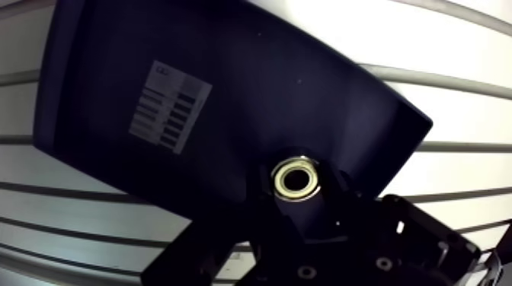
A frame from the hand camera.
Range to the black tray? [mm] Digits only.
Answer: 158
How wide is the white label from the gripper's point of view? [mm] Digits only.
Answer: 36
